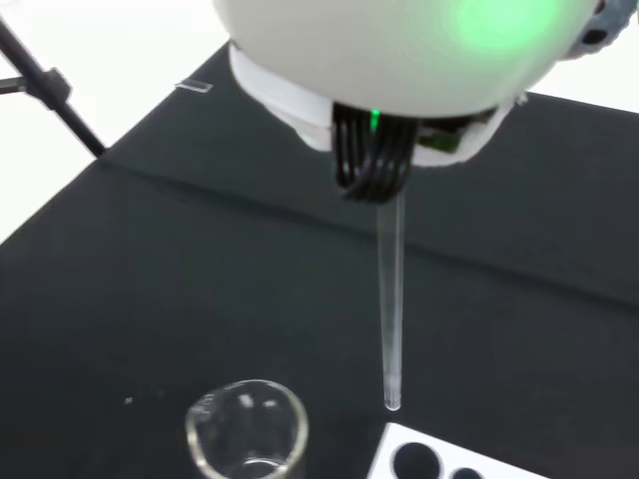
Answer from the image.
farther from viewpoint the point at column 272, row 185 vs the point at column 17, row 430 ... The point at column 272, row 185.
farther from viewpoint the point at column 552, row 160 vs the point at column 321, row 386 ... The point at column 552, row 160.
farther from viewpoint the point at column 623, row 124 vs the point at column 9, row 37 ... The point at column 623, row 124.
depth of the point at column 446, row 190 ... 0.672 m.
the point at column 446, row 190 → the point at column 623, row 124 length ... 0.263 m.
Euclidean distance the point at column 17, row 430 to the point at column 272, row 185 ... 0.342 m.
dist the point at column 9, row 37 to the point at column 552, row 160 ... 0.613 m.
